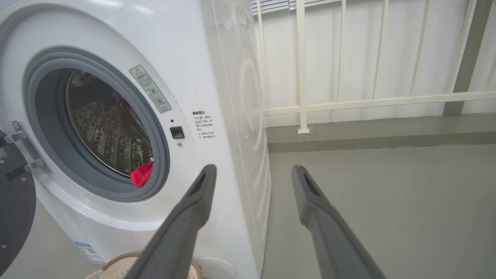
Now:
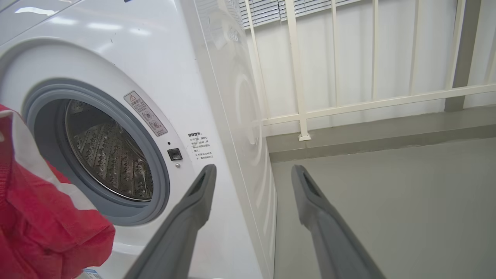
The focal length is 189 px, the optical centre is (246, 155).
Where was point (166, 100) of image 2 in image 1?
[172, 76]
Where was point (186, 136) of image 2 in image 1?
[190, 114]
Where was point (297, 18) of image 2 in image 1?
[306, 8]
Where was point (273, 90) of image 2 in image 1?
[276, 80]
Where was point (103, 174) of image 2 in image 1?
[101, 151]
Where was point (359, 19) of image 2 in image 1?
[368, 16]
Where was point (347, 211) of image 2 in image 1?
[338, 204]
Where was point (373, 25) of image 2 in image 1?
[382, 23]
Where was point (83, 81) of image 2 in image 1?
[88, 52]
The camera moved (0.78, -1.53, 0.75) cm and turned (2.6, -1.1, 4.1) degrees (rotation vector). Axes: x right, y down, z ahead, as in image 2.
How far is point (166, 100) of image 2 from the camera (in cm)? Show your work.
Match in image 1: (172, 76)
Lens distortion: small
With the camera's turn undone = (172, 76) rotated by (-2.6, 1.1, -4.1) degrees = (172, 92)
Parallax in y = 92 - 100 = -8 px, too small to triangulate
Depth ≈ 28.8 cm
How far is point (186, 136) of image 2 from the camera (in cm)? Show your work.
Match in image 1: (190, 114)
Lens distortion: small
With the camera's turn undone = (190, 114) rotated by (-2.6, 1.1, -4.1) degrees = (192, 127)
Parallax in y = 127 - 136 = -9 px, too small to triangulate
Depth ≈ 31.0 cm
